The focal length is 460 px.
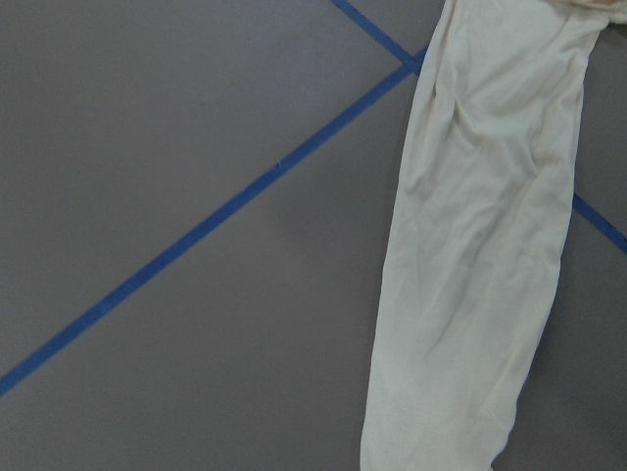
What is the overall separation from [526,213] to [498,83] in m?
0.104

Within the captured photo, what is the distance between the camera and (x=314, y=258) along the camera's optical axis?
0.304 m

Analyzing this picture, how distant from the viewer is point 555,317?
293mm

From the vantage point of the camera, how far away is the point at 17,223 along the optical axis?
1.018ft

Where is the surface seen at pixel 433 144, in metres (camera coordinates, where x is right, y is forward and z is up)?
(0.084, 0.322, 0.066)

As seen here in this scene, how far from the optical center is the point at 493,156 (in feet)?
1.058

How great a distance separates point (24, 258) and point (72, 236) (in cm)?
3.3

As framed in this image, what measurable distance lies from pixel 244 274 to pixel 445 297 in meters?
0.131

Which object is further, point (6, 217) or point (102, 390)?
point (6, 217)

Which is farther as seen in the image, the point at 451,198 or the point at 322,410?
the point at 451,198

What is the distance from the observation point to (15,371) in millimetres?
281

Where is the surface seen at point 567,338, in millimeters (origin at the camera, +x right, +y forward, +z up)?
(161, 289, -63)

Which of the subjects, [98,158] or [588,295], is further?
[98,158]

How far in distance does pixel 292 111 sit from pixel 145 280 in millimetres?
159

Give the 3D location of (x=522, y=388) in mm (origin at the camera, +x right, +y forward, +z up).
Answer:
(128, 279, -92)

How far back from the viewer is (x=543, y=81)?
0.343m

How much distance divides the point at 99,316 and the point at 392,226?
19.9cm

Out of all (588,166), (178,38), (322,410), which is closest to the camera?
(322,410)

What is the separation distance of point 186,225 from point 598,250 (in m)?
0.279

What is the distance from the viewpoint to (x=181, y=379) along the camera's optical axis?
280mm

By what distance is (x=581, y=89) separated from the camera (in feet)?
1.118

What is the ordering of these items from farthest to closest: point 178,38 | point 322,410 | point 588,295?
point 178,38 → point 588,295 → point 322,410

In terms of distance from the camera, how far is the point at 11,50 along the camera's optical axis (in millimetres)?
354
